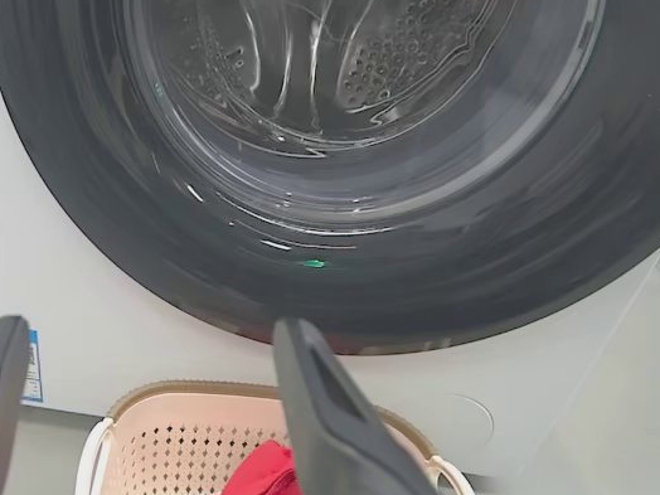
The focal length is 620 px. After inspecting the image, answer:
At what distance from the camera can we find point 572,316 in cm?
57.5

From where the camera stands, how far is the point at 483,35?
18.05 inches

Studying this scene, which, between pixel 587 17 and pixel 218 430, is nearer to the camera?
pixel 587 17

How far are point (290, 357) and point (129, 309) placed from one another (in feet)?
1.559

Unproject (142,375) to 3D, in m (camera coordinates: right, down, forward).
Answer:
(-0.180, 0.129, 0.579)

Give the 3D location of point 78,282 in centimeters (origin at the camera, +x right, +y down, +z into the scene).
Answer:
(-22.0, 3.2, 51.6)

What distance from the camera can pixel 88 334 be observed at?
54.8 centimetres

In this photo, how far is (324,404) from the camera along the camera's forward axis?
0.082 meters

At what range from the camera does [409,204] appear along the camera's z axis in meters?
0.486

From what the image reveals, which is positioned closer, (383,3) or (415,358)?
(383,3)

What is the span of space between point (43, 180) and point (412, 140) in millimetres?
292

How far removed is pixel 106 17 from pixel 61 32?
0.034 metres

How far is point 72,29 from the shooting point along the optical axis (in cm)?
39.4

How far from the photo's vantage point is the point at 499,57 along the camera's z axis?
465mm

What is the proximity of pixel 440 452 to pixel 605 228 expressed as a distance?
319mm

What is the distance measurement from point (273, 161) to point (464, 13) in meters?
0.167

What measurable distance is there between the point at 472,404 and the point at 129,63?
1.447 feet

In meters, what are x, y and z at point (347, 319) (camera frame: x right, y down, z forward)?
(0.013, 0.057, 0.493)

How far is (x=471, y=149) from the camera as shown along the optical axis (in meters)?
0.492

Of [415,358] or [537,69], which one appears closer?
[537,69]

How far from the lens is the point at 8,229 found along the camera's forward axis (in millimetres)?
482
